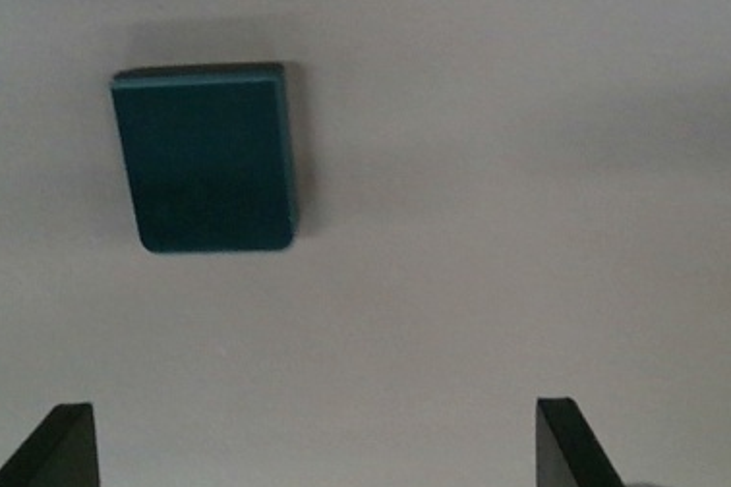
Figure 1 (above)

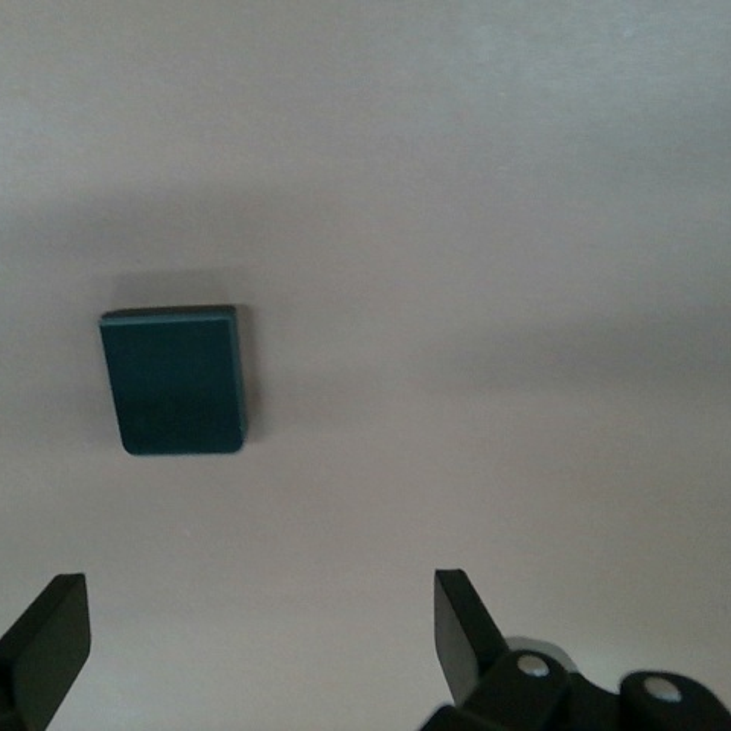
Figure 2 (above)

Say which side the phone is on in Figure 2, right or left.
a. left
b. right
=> a. left
